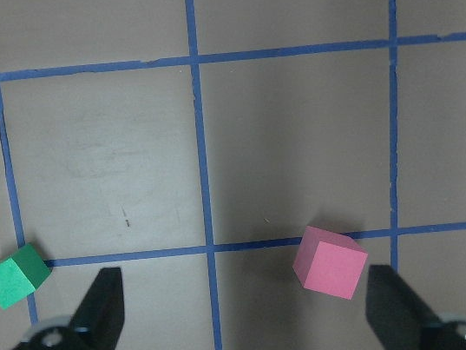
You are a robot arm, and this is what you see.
Query: Check whether the width of the pink cube is under 140 millimetres. Yes or no?
Result: Yes
